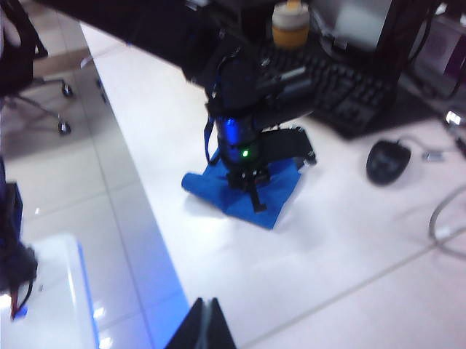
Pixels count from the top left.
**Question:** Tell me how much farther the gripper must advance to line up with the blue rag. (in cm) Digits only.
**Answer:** 36.6

